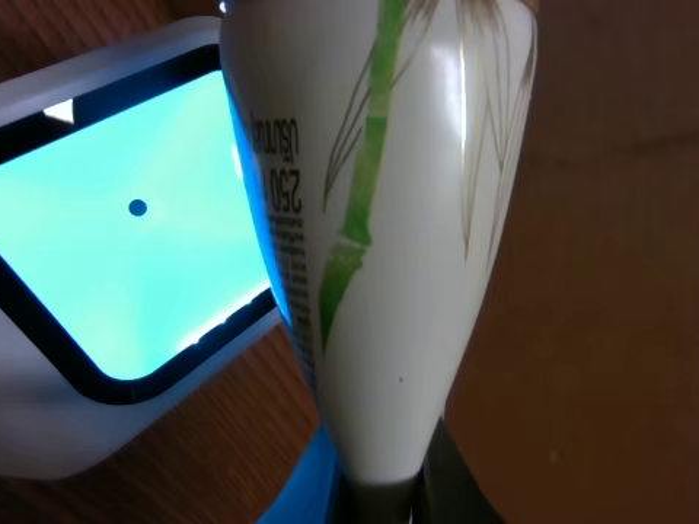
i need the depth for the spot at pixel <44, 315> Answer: About 0.113m
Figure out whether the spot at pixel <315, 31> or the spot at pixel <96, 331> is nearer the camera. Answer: The spot at pixel <315, 31>
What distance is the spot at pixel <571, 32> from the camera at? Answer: About 0.148m
